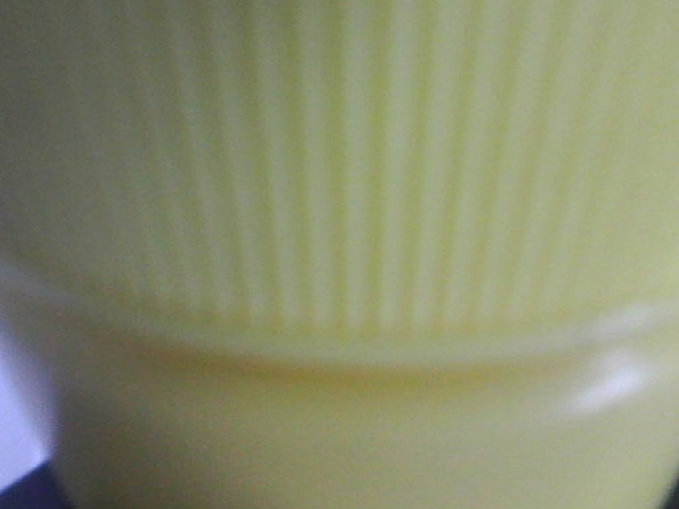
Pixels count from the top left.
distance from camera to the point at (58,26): 0.090 m
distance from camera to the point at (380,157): 0.115 m
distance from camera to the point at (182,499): 0.073 m
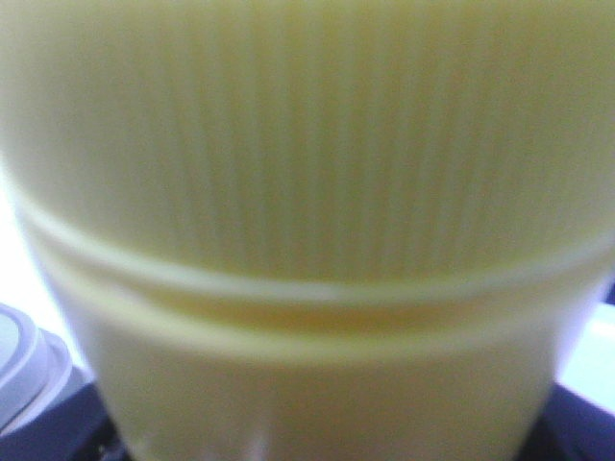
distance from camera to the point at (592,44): 0.150 m
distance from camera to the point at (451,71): 0.137 m
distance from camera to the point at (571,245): 0.233 m
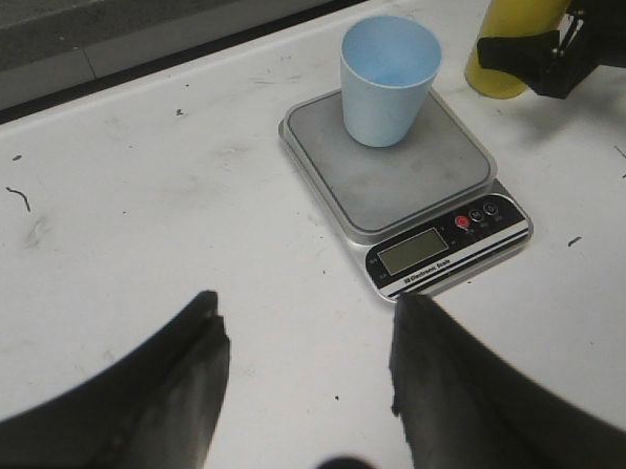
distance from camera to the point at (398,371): 0.118 m
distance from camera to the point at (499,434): 0.072 m
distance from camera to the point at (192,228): 0.431 m
